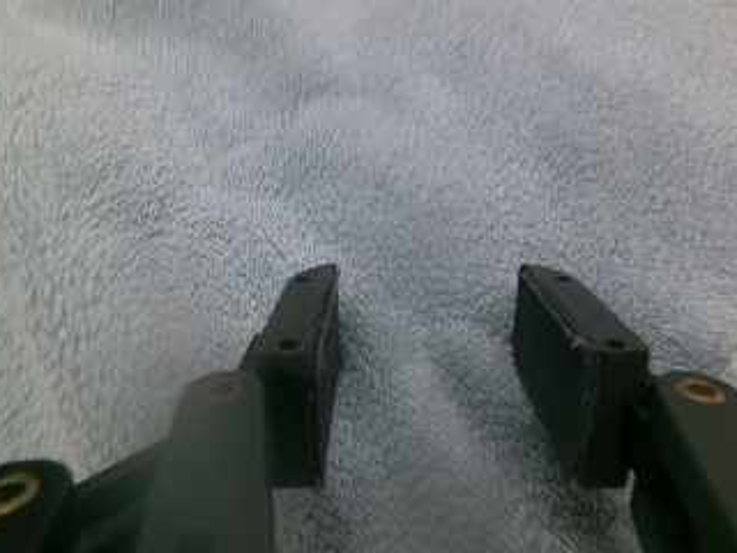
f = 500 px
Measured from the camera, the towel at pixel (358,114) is 153 mm away.
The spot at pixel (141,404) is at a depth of 103 mm.
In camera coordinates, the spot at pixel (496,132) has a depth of 143 mm.
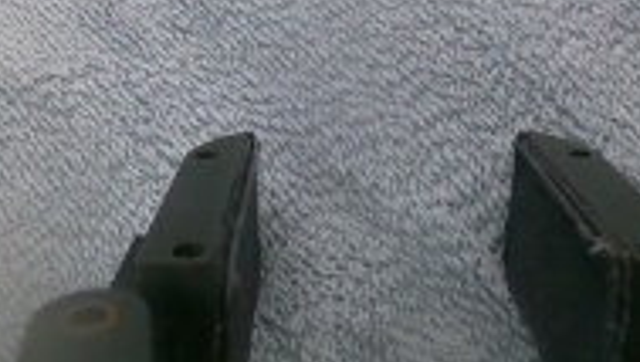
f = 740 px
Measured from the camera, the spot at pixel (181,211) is 83 mm away.
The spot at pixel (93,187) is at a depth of 129 mm.
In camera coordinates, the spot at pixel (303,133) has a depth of 126 mm.
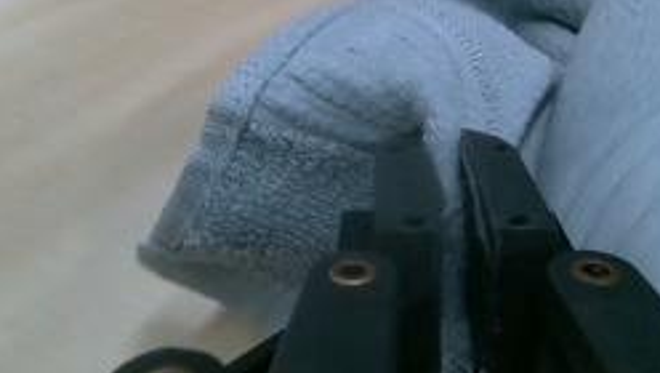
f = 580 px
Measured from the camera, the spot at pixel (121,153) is 170 mm away.
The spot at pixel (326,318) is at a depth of 64 mm.
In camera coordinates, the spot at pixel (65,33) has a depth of 187 mm.
